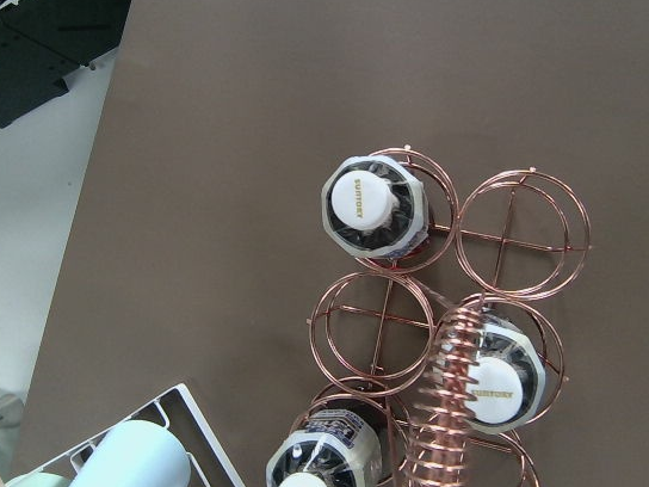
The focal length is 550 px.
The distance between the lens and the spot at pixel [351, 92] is 50.9 cm.
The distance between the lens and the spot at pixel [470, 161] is 48.6 cm.
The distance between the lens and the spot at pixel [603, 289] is 46.0 cm.
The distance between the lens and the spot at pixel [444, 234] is 48.8 cm.
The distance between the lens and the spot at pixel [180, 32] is 54.4 cm.
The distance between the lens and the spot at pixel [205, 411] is 52.8 cm.
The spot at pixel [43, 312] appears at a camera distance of 67.9 cm.
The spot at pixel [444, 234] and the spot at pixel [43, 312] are 49.1 cm apart.
